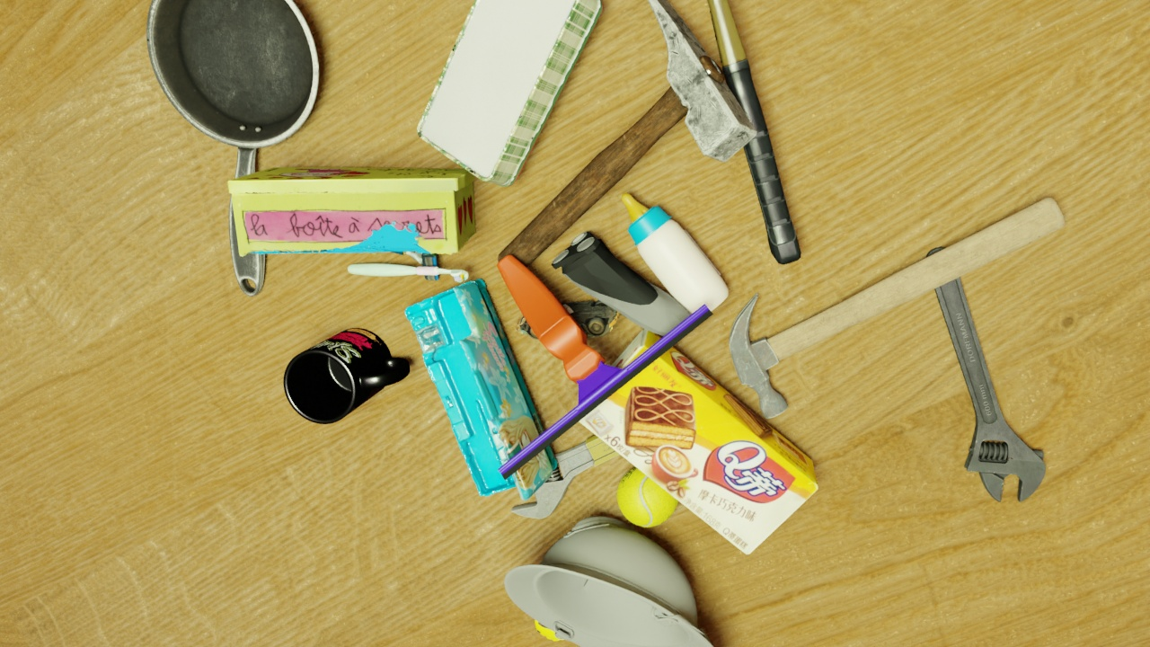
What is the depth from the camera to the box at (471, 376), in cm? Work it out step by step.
Opposite edges: (441, 292), (525, 500)
Actual size across the line of sight: about 23.4 cm
Size in pixels = sqrt((525 - 441)^2 + (500 - 292)^2) = 224 px
Focal length: about 820 px
Depth = focal length * actual size / size in pixels = 820 * 23.4 / 224 = 85.7 cm
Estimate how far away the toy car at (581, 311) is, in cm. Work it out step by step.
Opposite edges: (518, 320), (618, 318)
Actual size across the line of sight: about 10.5 cm
Size in pixels = sqrt((618 - 518)^2 + (320 - 318)^2) = 100 px
Depth = focal length * actual size / size in pixels = 820 * 10.5 / 100 = 86.1 cm
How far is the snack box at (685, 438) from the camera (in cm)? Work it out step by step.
Opposite edges: (624, 384), (788, 518)
Actual size across the line of sight: about 21.7 cm
Size in pixels = sqrt((788 - 624)^2 + (518 - 384)^2) = 212 px
Depth = focal length * actual size / size in pixels = 820 * 21.7 / 212 = 83.9 cm
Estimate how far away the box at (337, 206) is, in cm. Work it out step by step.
Opposite edges: (231, 212), (475, 209)
Actual size across the line of sight: about 24.5 cm
Size in pixels = sqrt((475 - 231)^2 + (212 - 209)^2) = 244 px
Depth = focal length * actual size / size in pixels = 820 * 24.5 / 244 = 82.3 cm
